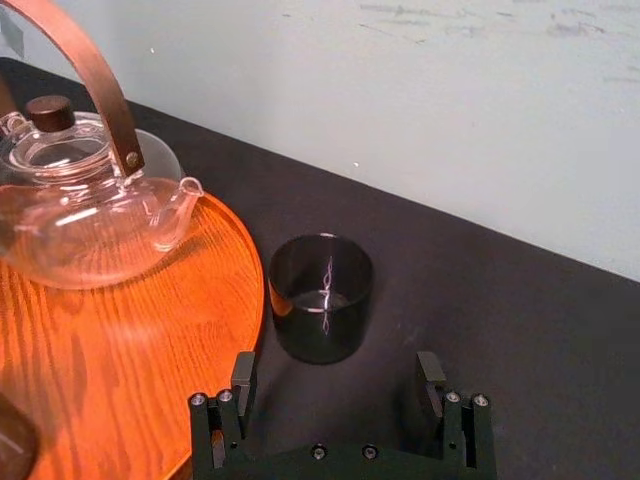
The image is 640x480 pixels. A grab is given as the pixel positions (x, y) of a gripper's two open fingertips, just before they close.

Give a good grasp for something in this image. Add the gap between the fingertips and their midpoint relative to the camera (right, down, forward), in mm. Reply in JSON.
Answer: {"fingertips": [[255, 297], [385, 301]], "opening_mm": 86, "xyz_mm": [-1, 35, 259]}

